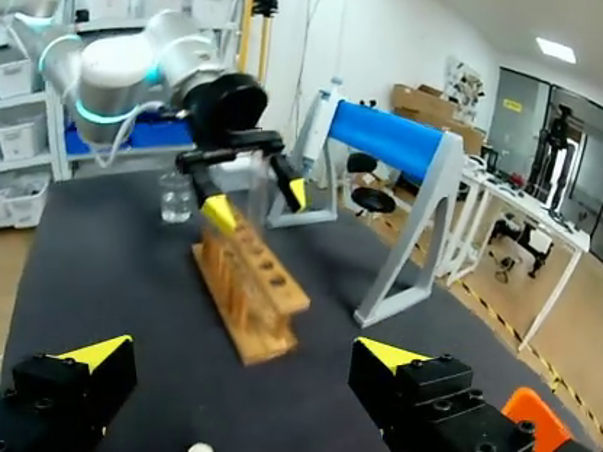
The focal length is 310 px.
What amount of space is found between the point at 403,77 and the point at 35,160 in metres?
3.792

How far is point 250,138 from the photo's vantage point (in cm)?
34.6

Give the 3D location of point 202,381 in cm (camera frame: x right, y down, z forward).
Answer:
(-10.1, 16.8, 28.5)

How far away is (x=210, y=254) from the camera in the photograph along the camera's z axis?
41.9 cm

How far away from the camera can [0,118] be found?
1.356 metres

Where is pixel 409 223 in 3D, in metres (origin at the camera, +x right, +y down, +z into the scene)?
(0.136, -0.003, 0.367)

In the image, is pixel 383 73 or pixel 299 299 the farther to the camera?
pixel 383 73

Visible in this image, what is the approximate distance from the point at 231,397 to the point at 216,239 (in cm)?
21.3

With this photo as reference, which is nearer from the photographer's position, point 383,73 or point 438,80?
point 383,73

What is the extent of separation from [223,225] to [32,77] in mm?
1958

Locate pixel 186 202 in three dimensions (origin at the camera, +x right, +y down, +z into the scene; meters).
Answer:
(-0.221, -0.048, 0.561)

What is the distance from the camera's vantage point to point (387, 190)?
2.636 m

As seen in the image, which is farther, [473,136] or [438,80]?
[438,80]

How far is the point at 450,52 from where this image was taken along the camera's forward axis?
3.569 m

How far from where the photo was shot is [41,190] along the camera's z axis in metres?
1.488

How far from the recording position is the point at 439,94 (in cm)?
365.8

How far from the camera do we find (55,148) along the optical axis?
4.577 ft

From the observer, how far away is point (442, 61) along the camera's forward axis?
3562 millimetres

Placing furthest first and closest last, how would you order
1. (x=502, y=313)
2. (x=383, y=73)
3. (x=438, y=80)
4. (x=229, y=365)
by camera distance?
(x=438, y=80) → (x=383, y=73) → (x=502, y=313) → (x=229, y=365)

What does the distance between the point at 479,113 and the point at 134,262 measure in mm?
5858

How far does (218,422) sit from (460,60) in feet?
16.913

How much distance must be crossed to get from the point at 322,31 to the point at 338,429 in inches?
120.52

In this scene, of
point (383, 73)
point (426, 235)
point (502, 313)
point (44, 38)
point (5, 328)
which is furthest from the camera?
point (383, 73)
